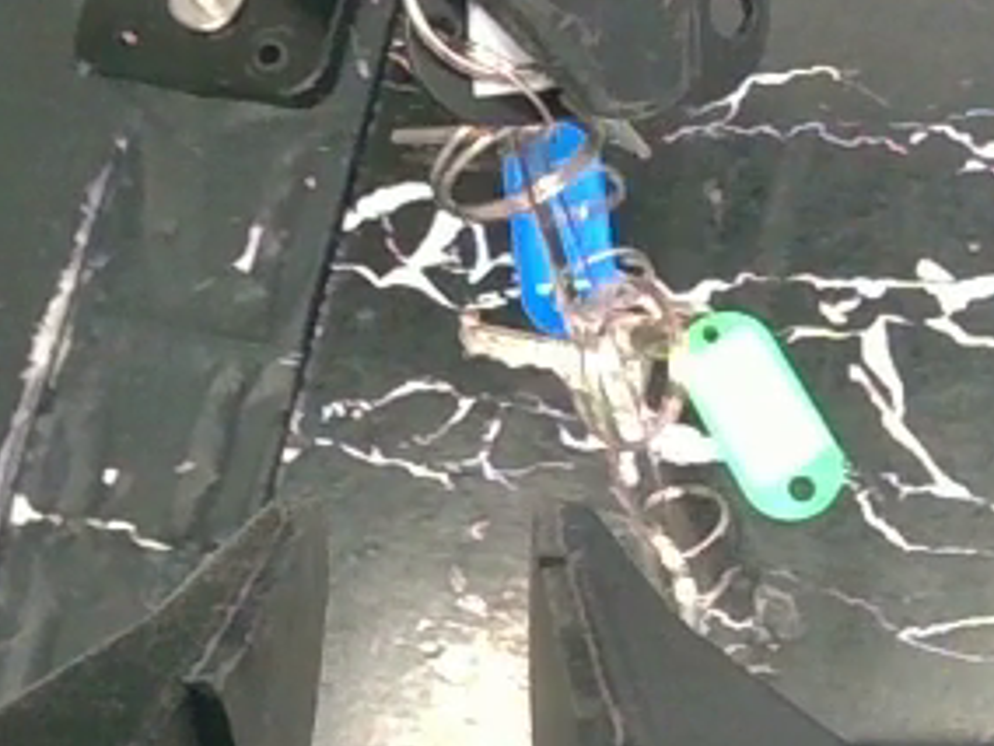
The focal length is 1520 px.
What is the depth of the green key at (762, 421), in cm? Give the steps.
True span: about 4.9 cm
Opposite edges: (700, 317), (818, 512)
Span in pixels = sqrt((818 - 700)^2 + (512 - 317)^2) = 228 px
Depth = focal length * true span / span in pixels = 1520 * 4.9 / 228 = 32.7 cm
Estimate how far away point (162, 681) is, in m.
0.10
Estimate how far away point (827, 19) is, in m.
0.35
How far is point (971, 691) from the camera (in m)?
0.31
